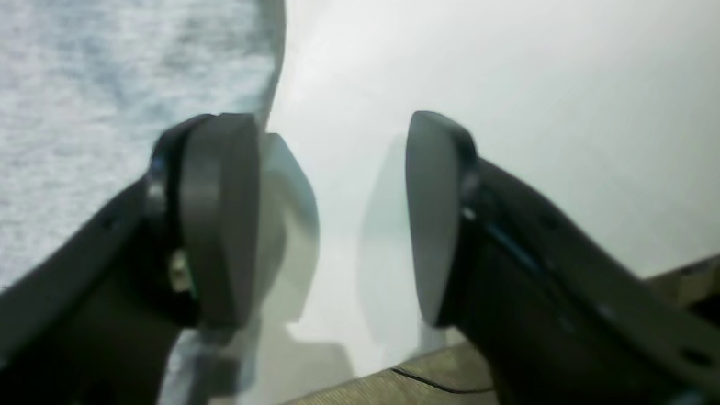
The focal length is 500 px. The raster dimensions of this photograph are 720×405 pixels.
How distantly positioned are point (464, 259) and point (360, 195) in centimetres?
3.1

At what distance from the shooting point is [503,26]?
9.9 cm

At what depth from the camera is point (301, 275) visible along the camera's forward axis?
4.33 inches

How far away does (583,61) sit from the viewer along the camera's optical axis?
100mm

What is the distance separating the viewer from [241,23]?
0.103m

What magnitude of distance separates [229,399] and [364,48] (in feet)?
0.272

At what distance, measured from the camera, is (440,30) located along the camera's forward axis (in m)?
0.100

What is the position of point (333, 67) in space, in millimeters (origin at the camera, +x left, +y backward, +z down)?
(5, -102, -28)

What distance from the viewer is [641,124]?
0.332ft

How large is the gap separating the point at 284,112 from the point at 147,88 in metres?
0.031

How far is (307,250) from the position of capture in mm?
109

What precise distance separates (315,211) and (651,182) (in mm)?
70

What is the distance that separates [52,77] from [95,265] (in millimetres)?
61

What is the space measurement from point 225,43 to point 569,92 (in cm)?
7.2

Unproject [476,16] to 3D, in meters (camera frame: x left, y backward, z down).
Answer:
(-0.023, -0.099, -0.037)

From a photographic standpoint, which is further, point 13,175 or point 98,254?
point 13,175

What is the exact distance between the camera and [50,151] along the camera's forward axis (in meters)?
0.110

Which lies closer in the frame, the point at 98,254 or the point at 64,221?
the point at 98,254

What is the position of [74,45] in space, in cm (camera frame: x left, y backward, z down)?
(6.2, -10.7, -3.4)

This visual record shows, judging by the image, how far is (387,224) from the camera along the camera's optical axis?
107 mm
